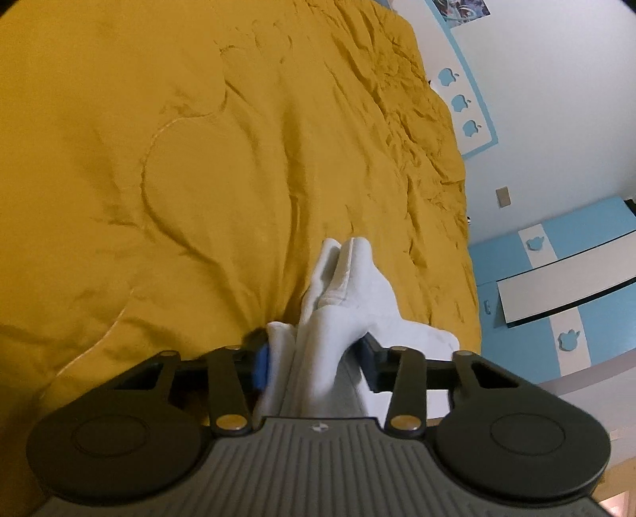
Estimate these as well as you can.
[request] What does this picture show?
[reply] A black and grey gripper holds a white cloth against a mustard-yellow quilted cover, with blue and white furniture decorated with apple shapes in the background.
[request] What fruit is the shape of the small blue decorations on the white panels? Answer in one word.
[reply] apple
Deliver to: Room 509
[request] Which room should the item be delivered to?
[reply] Room 509
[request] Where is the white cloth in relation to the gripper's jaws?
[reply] between the jaws
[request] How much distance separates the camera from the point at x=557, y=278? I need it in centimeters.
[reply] The point at x=557, y=278 sits 149 cm from the camera.
